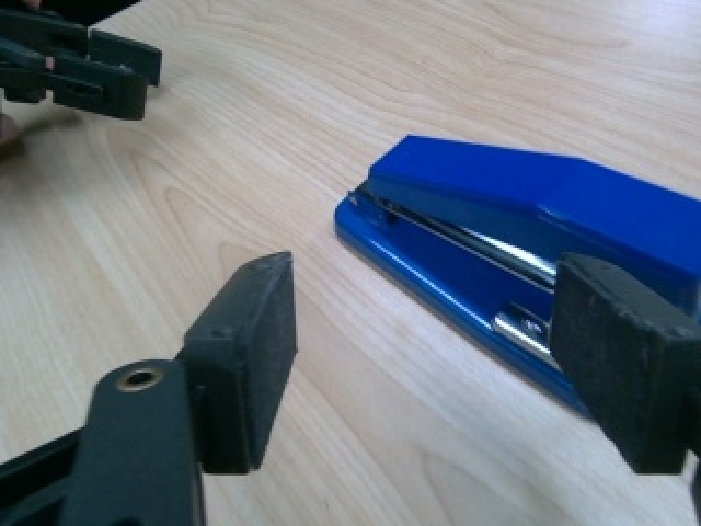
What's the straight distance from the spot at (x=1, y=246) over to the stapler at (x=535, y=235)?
about 263 mm
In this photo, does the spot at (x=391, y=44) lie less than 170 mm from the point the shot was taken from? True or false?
false
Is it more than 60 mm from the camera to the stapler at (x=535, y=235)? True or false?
true
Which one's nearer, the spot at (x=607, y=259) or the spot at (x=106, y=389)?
the spot at (x=106, y=389)
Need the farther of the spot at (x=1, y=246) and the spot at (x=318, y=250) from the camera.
the spot at (x=1, y=246)
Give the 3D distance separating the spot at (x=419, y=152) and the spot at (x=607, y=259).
about 78 mm
